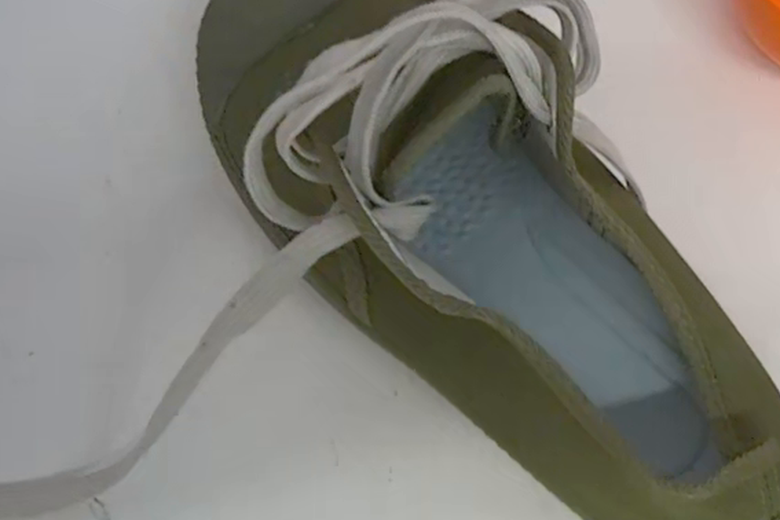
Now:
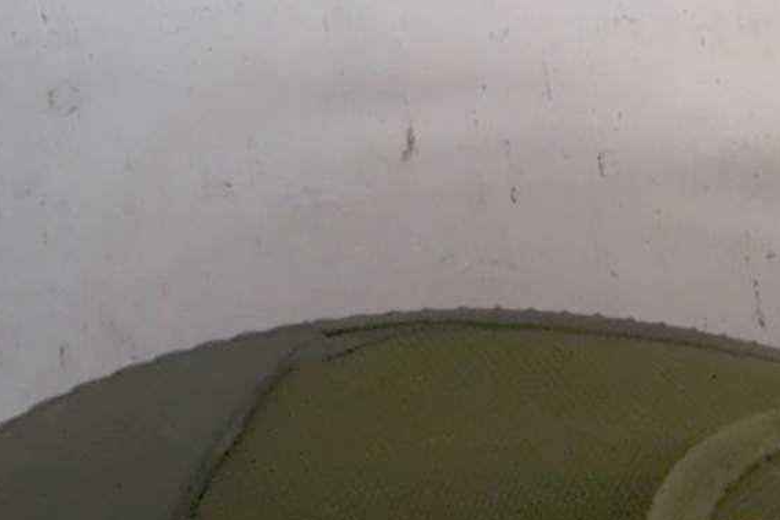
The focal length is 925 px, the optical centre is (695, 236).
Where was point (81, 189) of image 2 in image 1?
out of view
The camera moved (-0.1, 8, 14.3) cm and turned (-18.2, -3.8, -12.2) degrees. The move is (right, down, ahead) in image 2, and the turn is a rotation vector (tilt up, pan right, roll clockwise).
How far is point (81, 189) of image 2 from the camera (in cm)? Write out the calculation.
Match in image 1: out of view, so can't triangulate
Estimated depth: about 15.3 cm
